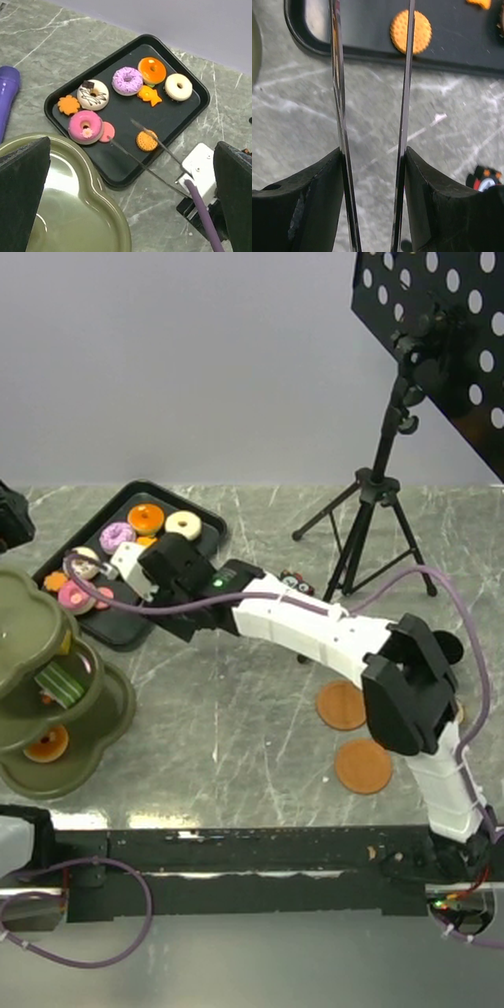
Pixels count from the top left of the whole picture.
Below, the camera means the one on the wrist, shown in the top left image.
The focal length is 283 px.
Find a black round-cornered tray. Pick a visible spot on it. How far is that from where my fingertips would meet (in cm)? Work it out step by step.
Where the fingertips would meet: at (131, 145), depth ≈ 14.9 cm
Black round-cornered tray: at (188, 109), depth ≈ 68.8 cm
Ahead = object depth - fingertip depth = 68.8 - 14.9 = 53.9 cm
Right of the fingertips ≈ 11.8 cm
Down from the fingertips ≈ -2.3 cm
Total distance = √(ahead² + right² + down²) = √(53.9² + 11.8² + (-2.3)²) = 55.2 cm
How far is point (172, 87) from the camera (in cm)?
66.5
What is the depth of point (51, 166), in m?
0.294
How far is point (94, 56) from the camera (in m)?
0.665
